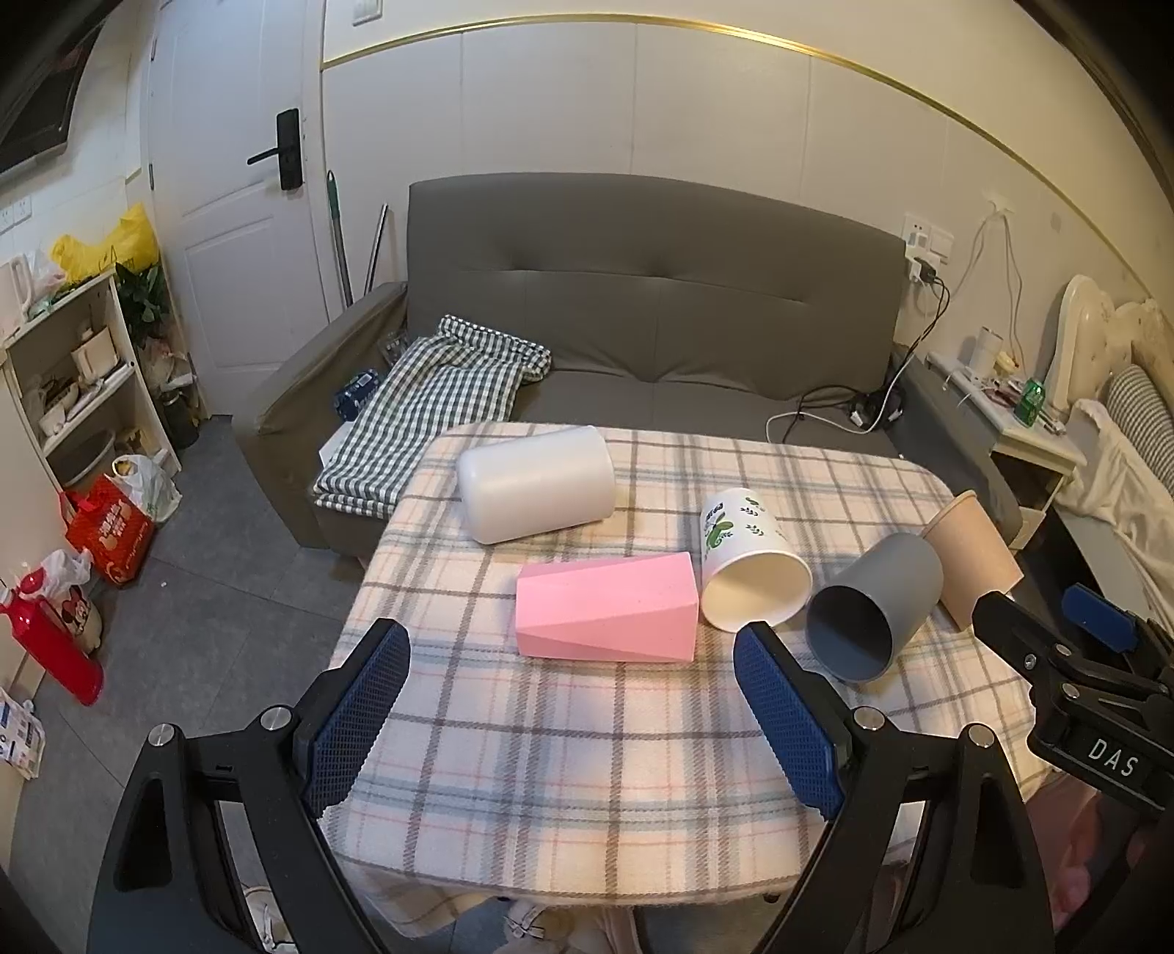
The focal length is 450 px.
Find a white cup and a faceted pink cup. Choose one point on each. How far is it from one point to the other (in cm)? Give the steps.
White cup: pixel (536, 485), depth ≈ 29.8 cm
Faceted pink cup: pixel (606, 607), depth ≈ 22.8 cm
Difference in the image plane ≈ 7.7 cm
Depth difference = 29.8 - 22.8 = 7.0 cm
Distance = √(difference in the image plane² + depth difference²) = √(7.7² + 7.0²) = 10.4 cm
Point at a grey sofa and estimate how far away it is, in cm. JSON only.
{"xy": [646, 309], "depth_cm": 88.7}
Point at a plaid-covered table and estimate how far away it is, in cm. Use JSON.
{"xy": [558, 764], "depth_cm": 21.1}
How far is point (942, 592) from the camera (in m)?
0.266
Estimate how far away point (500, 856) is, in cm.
17.0
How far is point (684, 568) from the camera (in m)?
0.236
